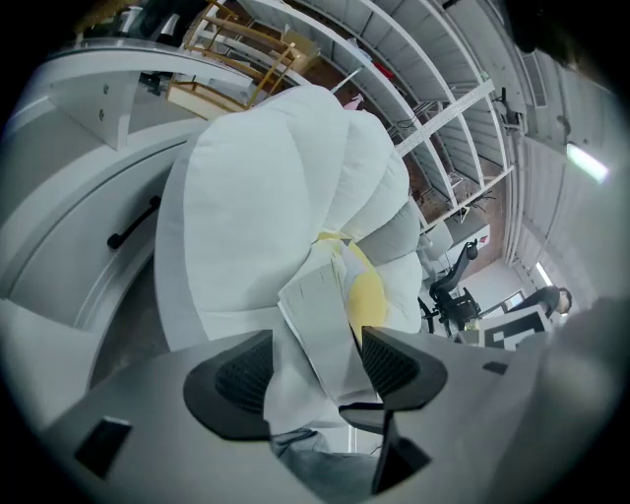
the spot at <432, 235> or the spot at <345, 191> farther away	The spot at <432, 235>.
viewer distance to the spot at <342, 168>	0.34 metres.
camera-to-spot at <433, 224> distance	1.47 metres.
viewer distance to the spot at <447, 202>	1.43 metres.
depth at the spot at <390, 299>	0.51 metres.
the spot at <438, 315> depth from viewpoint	1.30 metres.
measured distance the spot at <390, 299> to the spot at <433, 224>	1.53 metres.
